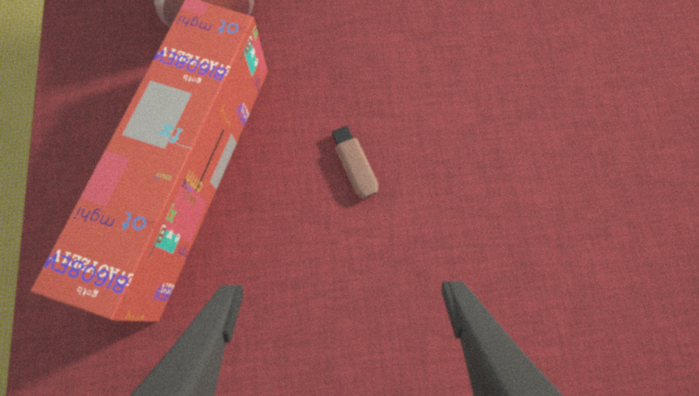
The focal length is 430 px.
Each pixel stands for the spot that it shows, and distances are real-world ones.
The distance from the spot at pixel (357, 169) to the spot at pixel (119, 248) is 0.149 metres.
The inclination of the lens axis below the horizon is 73°.
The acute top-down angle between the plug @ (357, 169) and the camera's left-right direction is 66°.
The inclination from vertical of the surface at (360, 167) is 90°.
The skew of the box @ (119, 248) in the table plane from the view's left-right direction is 72°.
